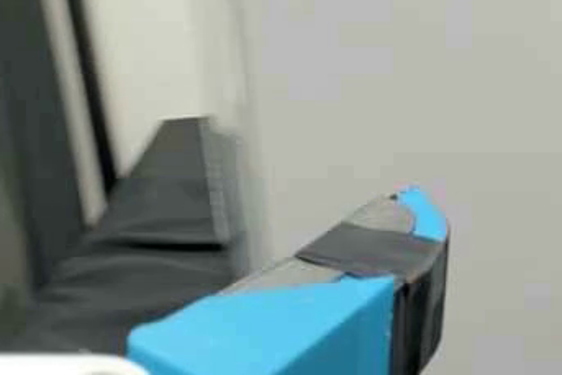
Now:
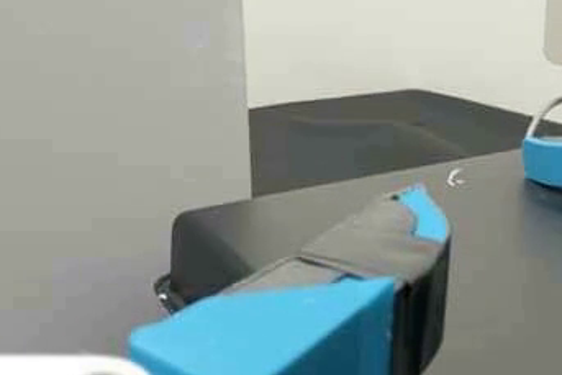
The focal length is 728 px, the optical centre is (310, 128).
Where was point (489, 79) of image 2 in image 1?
out of view
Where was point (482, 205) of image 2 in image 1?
out of view
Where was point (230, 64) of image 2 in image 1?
out of view
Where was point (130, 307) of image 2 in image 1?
out of view
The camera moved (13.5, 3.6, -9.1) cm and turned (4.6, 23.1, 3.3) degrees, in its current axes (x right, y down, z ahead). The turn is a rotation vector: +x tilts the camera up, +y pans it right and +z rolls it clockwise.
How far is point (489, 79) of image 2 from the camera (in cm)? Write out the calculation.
Same point in image 1: out of view, so can't triangulate
Estimated depth: about 115.5 cm
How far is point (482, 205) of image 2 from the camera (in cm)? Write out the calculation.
Same point in image 1: out of view, so can't triangulate
Estimated depth: about 38.7 cm
